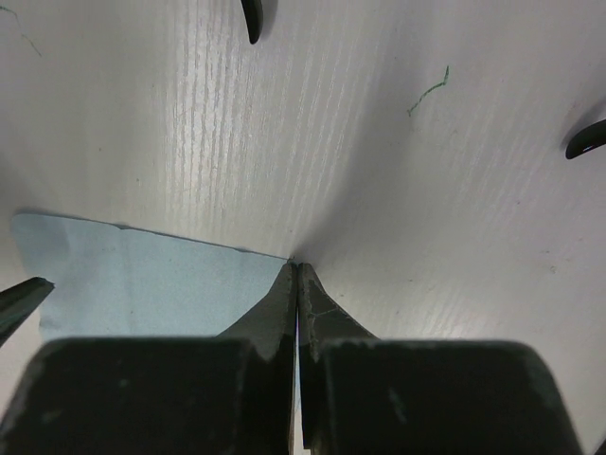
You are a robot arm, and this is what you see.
Of the two, point (395, 44) and point (496, 241), the farther is point (496, 241).
A string stretched from point (332, 143) to point (292, 135) would measure 1.4 centimeters.
Point (58, 53) has a depth from the camera of 11.7 centimeters.
Seen from the camera, point (292, 135) lies at a depth of 12.3 centimeters.
From the lens, point (190, 129) is about 12.5 centimeters away.
Measured from the camera, point (543, 169) is 11.9 centimeters away.
